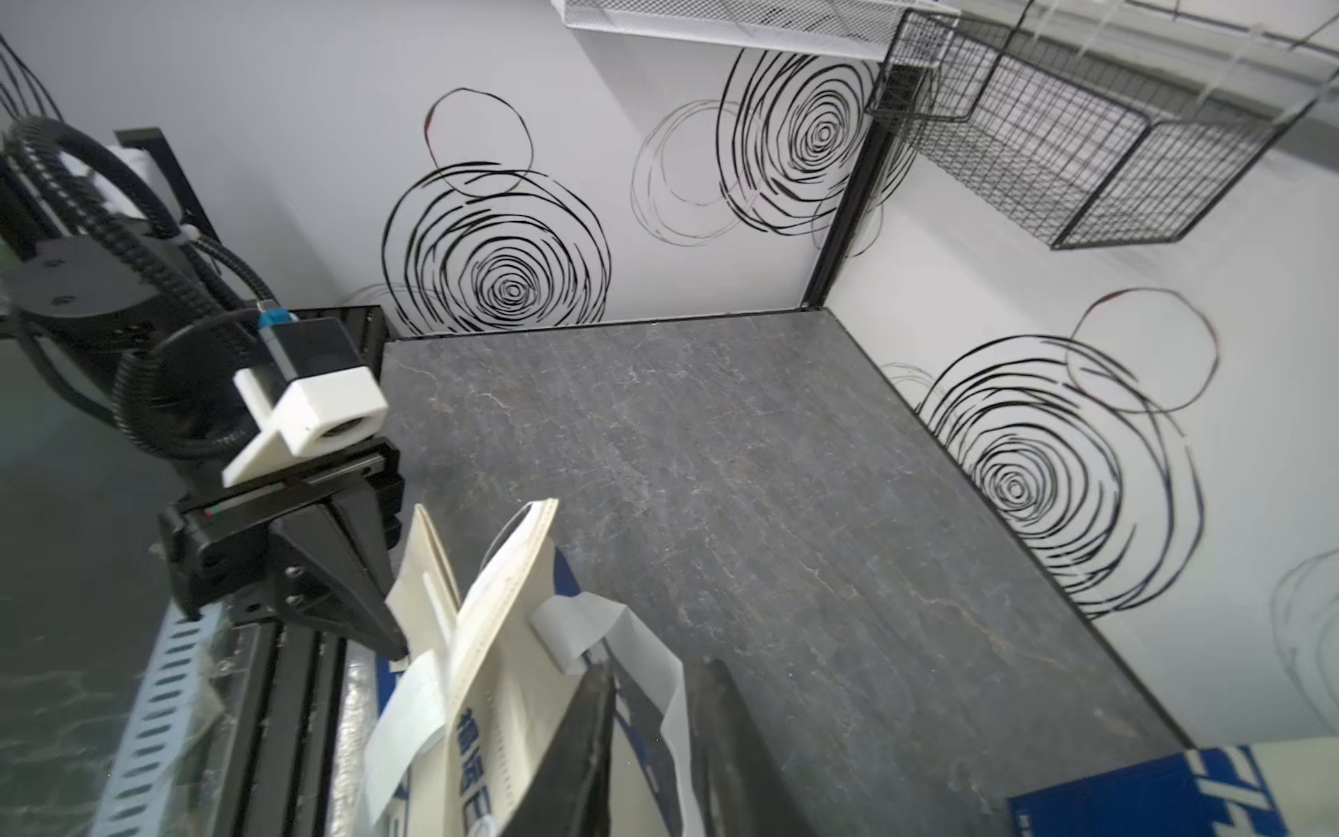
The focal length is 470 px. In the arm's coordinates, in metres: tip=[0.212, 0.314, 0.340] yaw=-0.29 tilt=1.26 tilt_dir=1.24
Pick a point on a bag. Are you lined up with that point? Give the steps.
Bag: at (448, 774)
Spot straight below the gripper: below the image
Error right in the image ≈ -0.056 m
Error up in the image ≈ -0.002 m
Image right, in the arm's axes = (cos(yaw), sin(yaw)) = (cos(-0.29), sin(-0.29)) = (0.958, -0.286)
Image up, in the arm's axes = (-sin(yaw), cos(yaw)) = (0.286, 0.958)
Move = error right × image right + error up × image up = -0.056 × (0.958, -0.286) + (-0.002) × (0.286, 0.958) = (-0.054, 0.014) m
Target = tip + move = (0.212, 0.314) + (-0.054, 0.014) = (0.158, 0.328) m
Distance to move = √((-0.054)² + 0.014²) = 0.056 m
Lined up (within 0.02 m)? 0.056 ≥ 0.02, so no
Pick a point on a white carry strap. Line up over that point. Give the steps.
White carry strap: at (574, 620)
Spot straight below the gripper: below the image
Error right in the image ≈ -0.024 m
Error up in the image ≈ 0.055 m
Image right, in the arm's axes = (cos(yaw), sin(yaw)) = (cos(-0.29), sin(-0.29)) = (0.958, -0.286)
Image up, in the arm's axes = (-sin(yaw), cos(yaw)) = (0.286, 0.958)
Move = error right × image right + error up × image up = -0.024 × (0.958, -0.286) + 0.055 × (0.286, 0.958) = (-0.007, 0.060) m
Target = tip + move = (0.212, 0.314) + (-0.007, 0.060) = (0.205, 0.374) m
Distance to move = √((-0.007)² + 0.060²) = 0.060 m
Lined up before moving (within 0.02 m)? 0.060 ≥ 0.02, so no
